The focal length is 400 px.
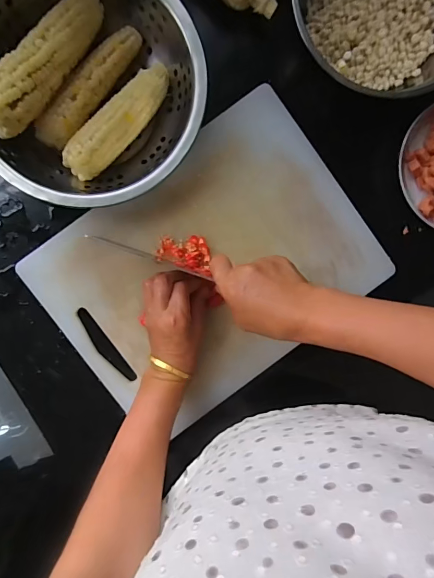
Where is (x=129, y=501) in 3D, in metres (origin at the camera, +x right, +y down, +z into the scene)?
(-0.080, 0.194, 0.358)

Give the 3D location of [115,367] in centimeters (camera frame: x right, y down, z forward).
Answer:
(-13.2, 10.2, 51.1)

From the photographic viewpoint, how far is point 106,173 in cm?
49.8

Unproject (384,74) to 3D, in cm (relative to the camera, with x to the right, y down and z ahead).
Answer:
(21.6, -27.7, 52.4)

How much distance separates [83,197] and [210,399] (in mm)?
293

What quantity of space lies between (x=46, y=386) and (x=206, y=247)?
0.279 m

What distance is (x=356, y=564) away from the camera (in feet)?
0.538

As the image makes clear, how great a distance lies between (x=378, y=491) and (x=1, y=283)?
478mm

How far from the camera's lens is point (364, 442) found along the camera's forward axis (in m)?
0.248

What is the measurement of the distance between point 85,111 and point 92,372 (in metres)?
0.317

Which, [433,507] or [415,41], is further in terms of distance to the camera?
[415,41]

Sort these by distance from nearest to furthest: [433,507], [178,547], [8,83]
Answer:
[433,507] < [178,547] < [8,83]

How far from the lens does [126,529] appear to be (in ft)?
1.126

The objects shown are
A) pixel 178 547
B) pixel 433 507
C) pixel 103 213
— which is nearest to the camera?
pixel 433 507

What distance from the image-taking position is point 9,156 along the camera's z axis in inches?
17.66

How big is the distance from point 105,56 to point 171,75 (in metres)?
0.079

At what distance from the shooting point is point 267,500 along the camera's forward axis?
0.212 metres

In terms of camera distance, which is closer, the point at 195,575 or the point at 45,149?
the point at 195,575

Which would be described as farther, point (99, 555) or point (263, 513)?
point (99, 555)

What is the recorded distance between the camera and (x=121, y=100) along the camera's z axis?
45.6 centimetres

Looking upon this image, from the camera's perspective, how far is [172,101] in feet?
1.614

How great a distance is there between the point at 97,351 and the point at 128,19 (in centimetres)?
40.9

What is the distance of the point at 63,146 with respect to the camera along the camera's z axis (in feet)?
1.538
